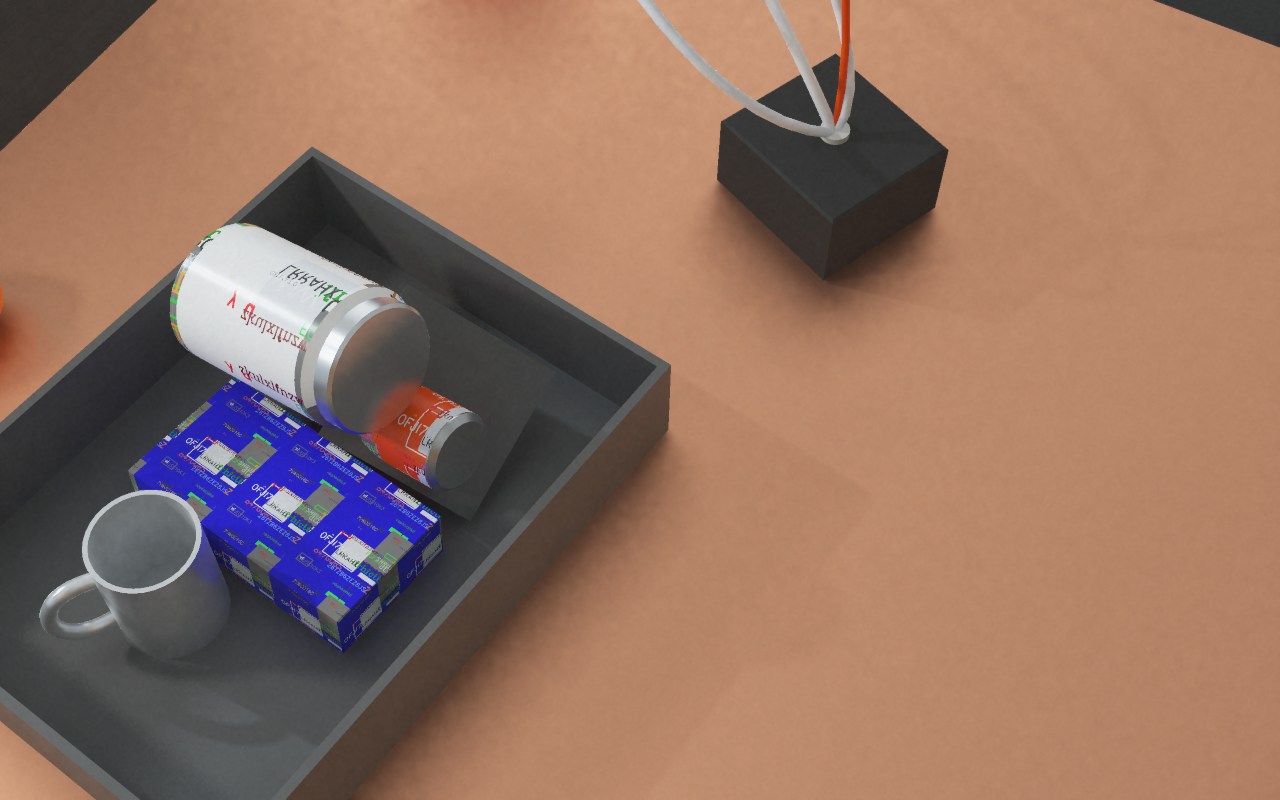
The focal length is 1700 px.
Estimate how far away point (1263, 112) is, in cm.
127.5
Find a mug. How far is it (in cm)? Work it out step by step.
Position in the image: (143, 558)
Endpoints: (129, 641), (157, 490)
Apparent size = √((157 − 129)² + (641 − 490)²) = 154 px
Actual size ≈ 9.3 cm
Depth = focal length × actual size ÷ apparent size = 1700 × 9.3 ÷ 154 = 102.7 cm
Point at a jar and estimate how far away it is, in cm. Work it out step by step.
Position in the image: (300, 328)
Endpoints: (178, 272), (418, 387)
Apparent size = √((418 − 178)² + (387 − 272)²) = 266 px
Actual size ≈ 16.1 cm
Depth = focal length × actual size ÷ apparent size = 1700 × 16.1 ÷ 266 = 102.9 cm
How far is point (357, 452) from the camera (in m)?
1.051
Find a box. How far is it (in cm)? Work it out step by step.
Position in the image: (294, 512)
Endpoints: (177, 427), (401, 592)
Apparent size = √((401 − 177)² + (592 − 427)²) = 278 px
Actual size ≈ 17.8 cm
Depth = focal length × actual size ÷ apparent size = 1700 × 17.8 ÷ 278 = 108.8 cm
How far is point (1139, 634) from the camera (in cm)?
103.7
